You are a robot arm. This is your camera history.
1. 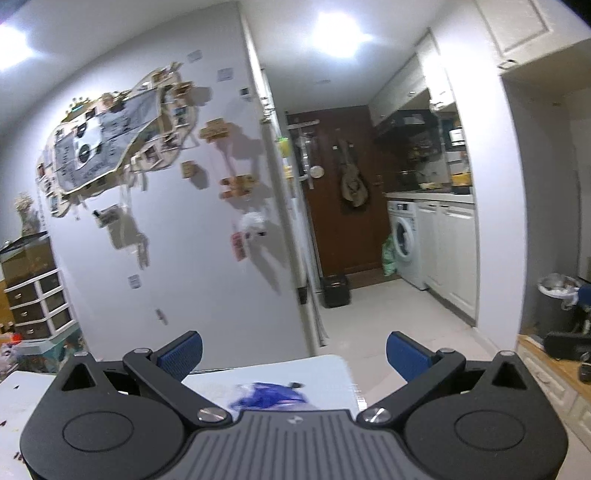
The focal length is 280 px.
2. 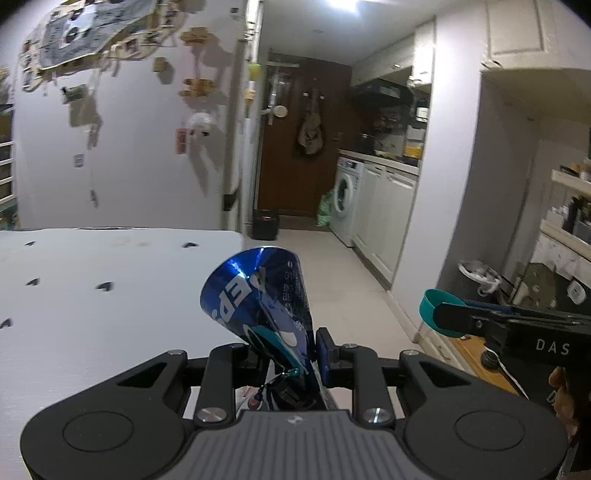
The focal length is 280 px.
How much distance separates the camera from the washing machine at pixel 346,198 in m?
2.67 metres
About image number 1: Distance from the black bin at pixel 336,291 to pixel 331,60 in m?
1.92 metres
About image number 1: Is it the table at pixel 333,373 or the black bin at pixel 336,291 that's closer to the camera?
The table
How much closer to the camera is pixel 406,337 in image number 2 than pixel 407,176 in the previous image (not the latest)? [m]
1.17 metres
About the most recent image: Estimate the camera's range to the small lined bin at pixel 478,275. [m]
1.13 metres
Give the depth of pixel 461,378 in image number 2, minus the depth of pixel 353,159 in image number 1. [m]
-2.93 metres
